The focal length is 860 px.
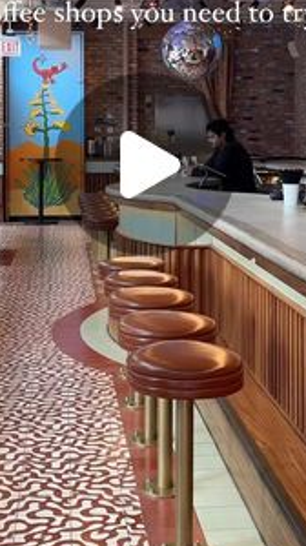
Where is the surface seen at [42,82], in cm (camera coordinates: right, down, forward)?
(-181, -312, 1386)

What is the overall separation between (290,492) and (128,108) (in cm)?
1162

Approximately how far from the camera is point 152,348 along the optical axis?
2.92 metres

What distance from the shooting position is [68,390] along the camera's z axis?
485 cm

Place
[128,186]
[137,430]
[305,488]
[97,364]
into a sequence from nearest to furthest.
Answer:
[305,488] → [137,430] → [97,364] → [128,186]

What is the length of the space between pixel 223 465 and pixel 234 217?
1100 millimetres

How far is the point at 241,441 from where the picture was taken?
137 inches

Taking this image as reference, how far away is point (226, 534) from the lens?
324cm

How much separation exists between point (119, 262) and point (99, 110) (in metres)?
9.84

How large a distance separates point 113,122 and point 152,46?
1.43 meters

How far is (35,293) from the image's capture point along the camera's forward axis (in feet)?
25.1

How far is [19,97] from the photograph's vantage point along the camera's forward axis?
13.8 m

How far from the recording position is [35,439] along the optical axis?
13.5 ft

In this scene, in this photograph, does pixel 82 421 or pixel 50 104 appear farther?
pixel 50 104

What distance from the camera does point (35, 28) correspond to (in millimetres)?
13590

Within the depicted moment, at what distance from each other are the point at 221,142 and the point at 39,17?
24.4ft

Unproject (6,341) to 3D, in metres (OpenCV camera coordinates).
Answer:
(-1.00, 0.46, 5.95)

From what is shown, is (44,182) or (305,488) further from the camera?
(44,182)

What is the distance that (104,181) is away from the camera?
549 inches

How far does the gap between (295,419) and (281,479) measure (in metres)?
0.34

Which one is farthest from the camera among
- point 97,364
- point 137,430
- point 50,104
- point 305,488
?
point 50,104

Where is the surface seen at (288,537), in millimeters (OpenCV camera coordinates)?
(417, 807, 2773)

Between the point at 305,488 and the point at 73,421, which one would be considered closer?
the point at 305,488
